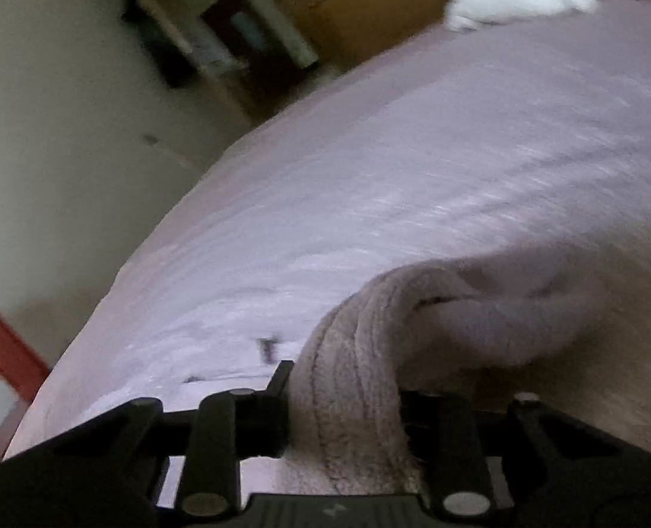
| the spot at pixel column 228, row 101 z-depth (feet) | 9.9 |
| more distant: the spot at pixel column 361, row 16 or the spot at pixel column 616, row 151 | spot at pixel column 361, row 16 |
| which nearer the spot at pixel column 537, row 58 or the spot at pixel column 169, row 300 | spot at pixel column 537, row 58 |
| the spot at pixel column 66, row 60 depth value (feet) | 7.0 |
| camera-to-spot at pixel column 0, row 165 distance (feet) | 5.5 |
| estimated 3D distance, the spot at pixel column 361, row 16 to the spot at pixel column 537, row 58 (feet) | 7.3 |
